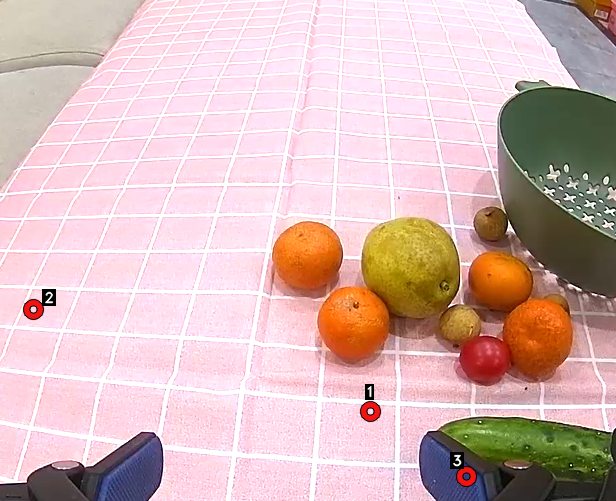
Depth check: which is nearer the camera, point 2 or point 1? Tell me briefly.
Point 1 is closer.
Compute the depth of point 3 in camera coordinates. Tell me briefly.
10.5 centimetres.
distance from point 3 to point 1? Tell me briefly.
Around 18.5 centimetres.
